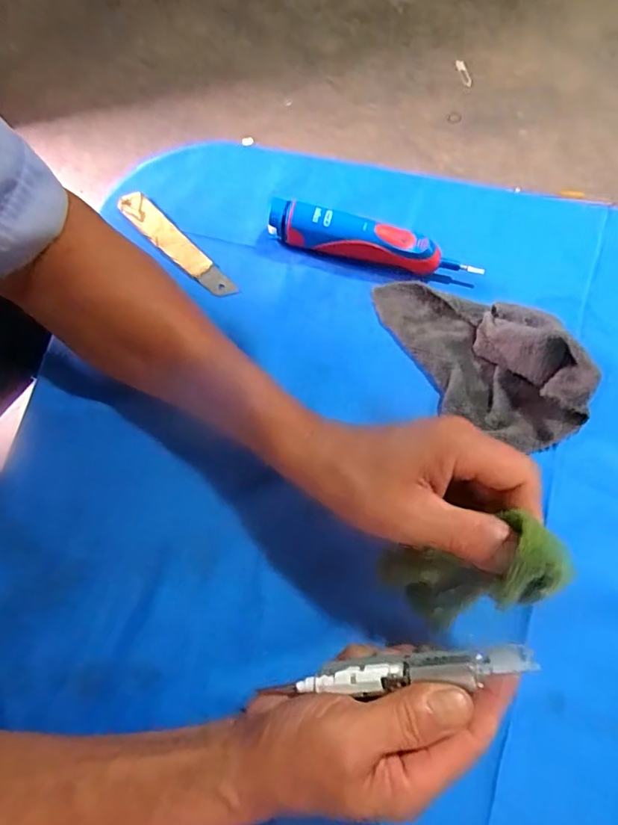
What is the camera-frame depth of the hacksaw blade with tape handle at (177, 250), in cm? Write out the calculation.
Edge pixels: (123, 195), (226, 296)
Physical size parallel to the image plane ≈ 11.3 cm
Size in the image = √((226 − 123)² + (296 − 195)²) = 144 px
Focal length ≈ 530 px
Depth = focal length × physical size ÷ size in the image = 530 × 11.3 ÷ 144 = 41.6 cm
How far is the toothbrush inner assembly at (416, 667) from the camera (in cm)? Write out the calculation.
Edge pixels: (295, 683), (537, 666)
Physical size parallel to the image plane ≈ 12.6 cm
Size in the image = √((537 − 295)² + (683 − 666)²) = 243 px
Depth = focal length × physical size ÷ size in the image = 530 × 12.6 ÷ 243 = 27.5 cm
